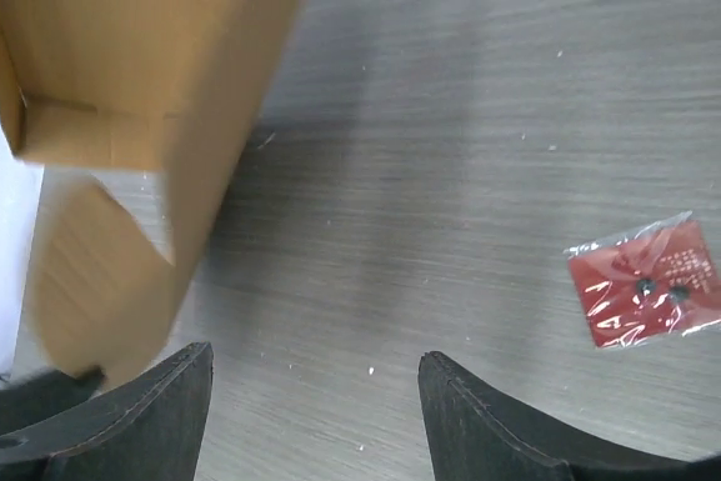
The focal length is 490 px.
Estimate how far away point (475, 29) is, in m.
0.359
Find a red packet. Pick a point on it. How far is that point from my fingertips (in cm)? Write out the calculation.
Where the fingertips would meet: pixel (313, 358), depth ≈ 14.9 cm
Red packet: pixel (647, 281), depth ≈ 28.8 cm
Forward = object depth - fingertip depth = 28.8 - 14.9 = 13.9 cm
Right of the fingertips ≈ 19.6 cm
Down from the fingertips ≈ -2.8 cm
Total distance = sqrt(forward^2 + right^2 + down^2) = sqrt(13.9^2 + 19.6^2 + (-2.8)^2) = 24.2 cm
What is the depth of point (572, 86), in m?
0.319
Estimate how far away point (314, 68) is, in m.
0.441
